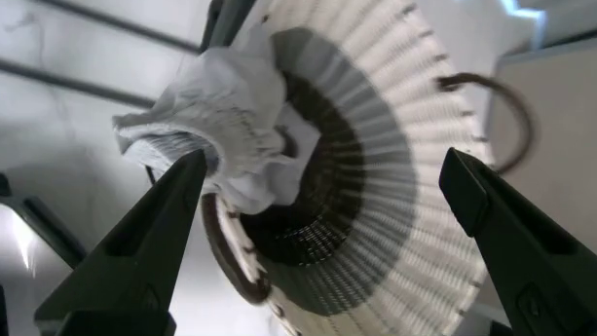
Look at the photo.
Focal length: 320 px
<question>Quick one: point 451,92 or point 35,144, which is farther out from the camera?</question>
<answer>Point 35,144.</answer>
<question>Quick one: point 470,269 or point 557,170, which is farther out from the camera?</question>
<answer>Point 557,170.</answer>
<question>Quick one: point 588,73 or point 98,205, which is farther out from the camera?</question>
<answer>Point 588,73.</answer>
